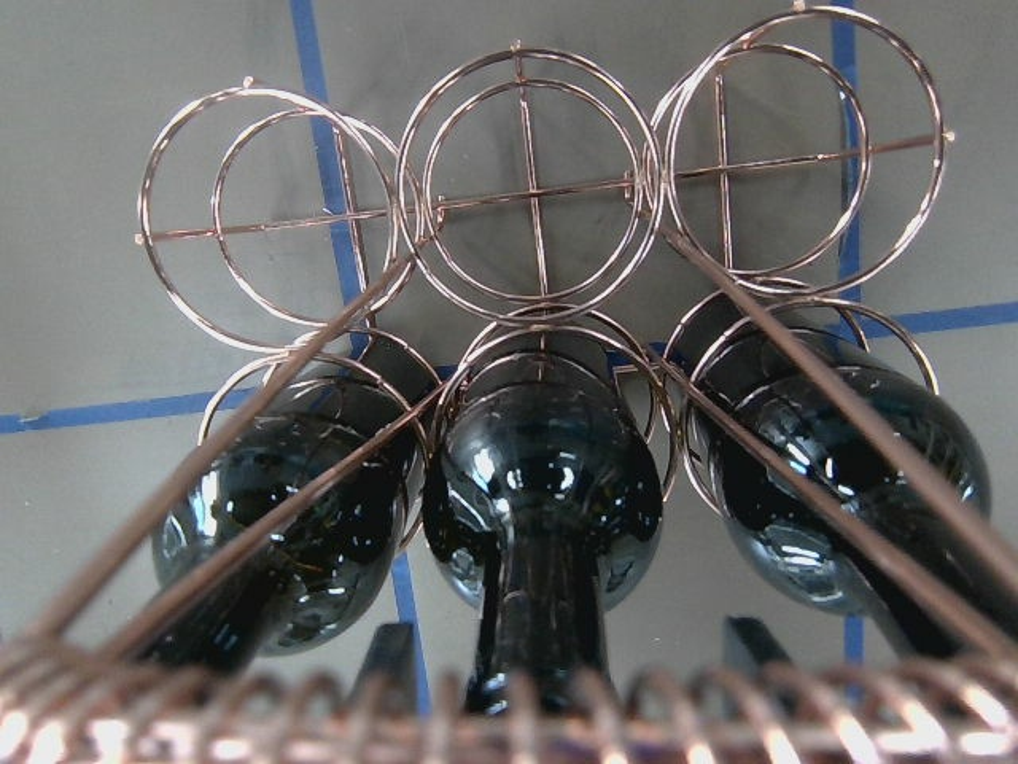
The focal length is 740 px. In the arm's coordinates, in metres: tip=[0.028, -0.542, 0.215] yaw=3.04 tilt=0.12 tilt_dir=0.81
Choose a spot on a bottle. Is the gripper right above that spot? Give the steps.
Bottle: pixel (535, 529)
Spot straight below the gripper: (567, 417)
Offset right in the picture ≈ -0.007 m
Offset up in the picture ≈ 0.021 m, ignoring height (the point only appears below the landing spot because of the viewpoint)
Picture right, in the arm's axes = (cos(yaw), sin(yaw)) = (cos(3.04), sin(3.04)) = (-0.995, 0.101)
Picture up, in the arm's axes = (-sin(yaw), cos(yaw)) = (-0.101, -0.995)
Move = offset right × picture right + offset up × picture up = -0.007 × (-0.995, 0.101) + 0.021 × (-0.101, -0.995) = (0.005, -0.022) m
Goal = tip + move = (0.028, -0.542) + (0.005, -0.022) = (0.033, -0.564) m
Distance to move = √(0.005² + (-0.022)²) = 0.023 m
Lined up (within 0.02 m)? 0.023 ≥ 0.02, so no
